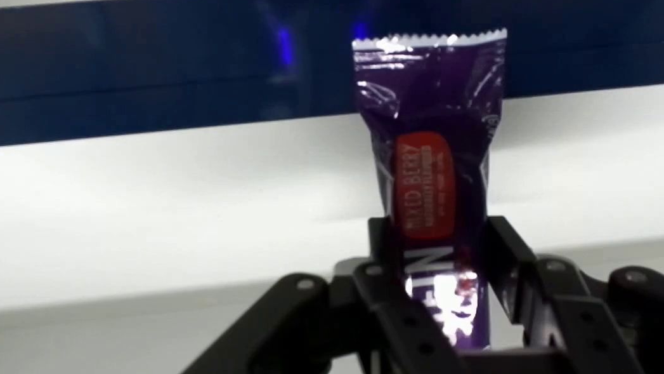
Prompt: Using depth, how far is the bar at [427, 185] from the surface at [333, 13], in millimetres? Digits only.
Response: 103

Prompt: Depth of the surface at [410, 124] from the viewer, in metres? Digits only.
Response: 0.14

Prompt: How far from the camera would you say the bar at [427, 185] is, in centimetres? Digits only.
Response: 15

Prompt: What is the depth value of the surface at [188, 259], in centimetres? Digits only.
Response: 33

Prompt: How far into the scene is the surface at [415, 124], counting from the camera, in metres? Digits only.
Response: 0.14

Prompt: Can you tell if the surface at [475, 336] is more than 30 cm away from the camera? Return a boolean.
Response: False

